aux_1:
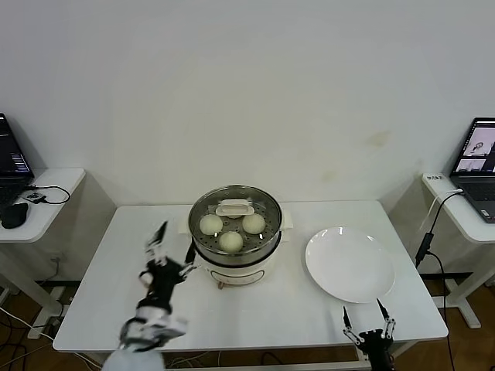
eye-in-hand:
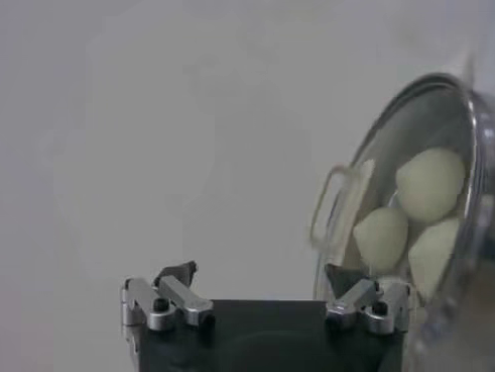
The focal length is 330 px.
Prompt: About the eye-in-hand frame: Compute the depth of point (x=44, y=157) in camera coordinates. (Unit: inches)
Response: 25.5 inches

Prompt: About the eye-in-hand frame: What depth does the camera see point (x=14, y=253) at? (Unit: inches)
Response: 25.3 inches

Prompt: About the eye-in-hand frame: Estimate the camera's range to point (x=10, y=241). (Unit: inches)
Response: 25.3 inches

